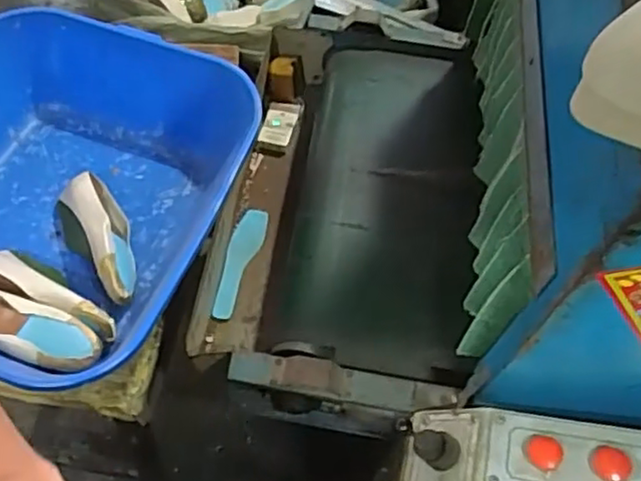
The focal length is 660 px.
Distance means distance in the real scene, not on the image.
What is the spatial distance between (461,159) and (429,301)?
248 millimetres

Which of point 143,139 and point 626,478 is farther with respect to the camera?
point 143,139

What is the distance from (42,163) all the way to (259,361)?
0.571 meters

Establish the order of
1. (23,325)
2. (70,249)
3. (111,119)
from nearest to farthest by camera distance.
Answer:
1. (23,325)
2. (70,249)
3. (111,119)

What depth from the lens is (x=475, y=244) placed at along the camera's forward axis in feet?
2.909

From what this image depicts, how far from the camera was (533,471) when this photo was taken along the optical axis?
0.693 metres

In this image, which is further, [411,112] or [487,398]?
[411,112]

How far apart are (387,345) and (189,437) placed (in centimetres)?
71.8

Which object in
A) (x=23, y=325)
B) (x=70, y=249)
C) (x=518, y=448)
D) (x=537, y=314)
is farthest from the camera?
(x=70, y=249)

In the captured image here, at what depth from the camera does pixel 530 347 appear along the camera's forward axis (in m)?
0.660

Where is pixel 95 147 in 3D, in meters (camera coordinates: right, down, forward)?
(-0.402, -0.166, 1.149)

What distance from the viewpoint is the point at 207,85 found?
42.25 inches

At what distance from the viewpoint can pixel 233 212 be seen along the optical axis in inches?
43.89

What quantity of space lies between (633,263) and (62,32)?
37.08 inches

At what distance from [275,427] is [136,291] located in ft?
1.977

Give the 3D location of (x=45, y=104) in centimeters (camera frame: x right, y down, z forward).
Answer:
(-48.9, -24.2, 113.7)

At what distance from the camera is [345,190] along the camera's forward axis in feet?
3.411

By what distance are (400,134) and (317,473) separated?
0.730 m

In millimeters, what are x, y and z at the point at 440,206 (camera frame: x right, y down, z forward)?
(171, -49, 980)

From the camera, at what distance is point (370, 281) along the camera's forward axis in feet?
3.107

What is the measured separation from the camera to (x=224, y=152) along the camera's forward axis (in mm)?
1106

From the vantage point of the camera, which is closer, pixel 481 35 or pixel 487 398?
pixel 487 398

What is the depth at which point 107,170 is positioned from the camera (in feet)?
3.702
